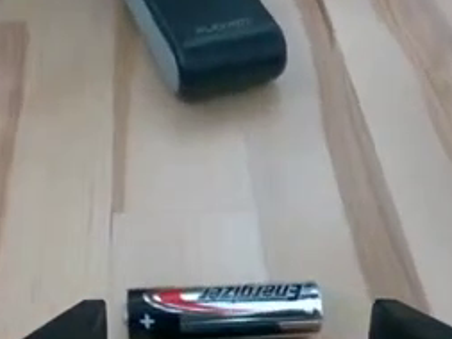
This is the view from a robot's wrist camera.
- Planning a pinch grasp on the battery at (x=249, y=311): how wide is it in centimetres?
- 1.3 cm
